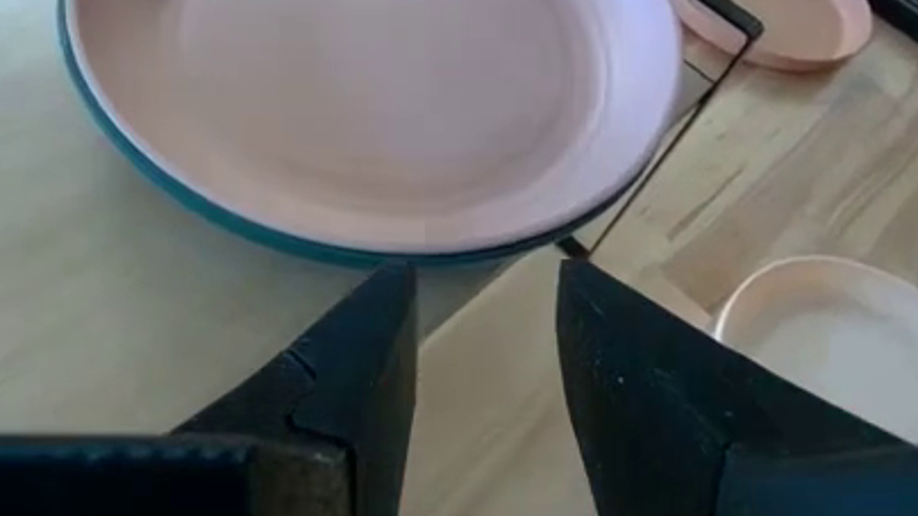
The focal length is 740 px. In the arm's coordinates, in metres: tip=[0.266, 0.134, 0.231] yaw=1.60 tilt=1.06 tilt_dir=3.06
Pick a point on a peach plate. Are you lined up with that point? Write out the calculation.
Peach plate: pixel (371, 35)
Going straight down, the gripper lands at: (396, 489)
Offset right in the picture: about -0.015 m
Offset up in the picture: about 0.157 m
Picture right, in the arm's axes = (cos(yaw), sin(yaw)) = (cos(1.60), sin(1.60)) = (-0.029, 1.000)
Picture up, in the arm's axes = (-sin(yaw), cos(yaw)) = (-1.000, -0.029)
Move = offset right * picture right + offset up * picture up = -0.015 * (-0.029, 1.000) + 0.157 * (-1.000, -0.029) = (-0.157, -0.020) m
New position = tip + move = (0.266, 0.134) + (-0.157, -0.020) = (0.109, 0.114) m
Distance to move = sqrt((-0.157)^2 + (-0.020)^2) = 0.158 m
Lined up (within 0.02 m)? 0.158 >= 0.02, so no
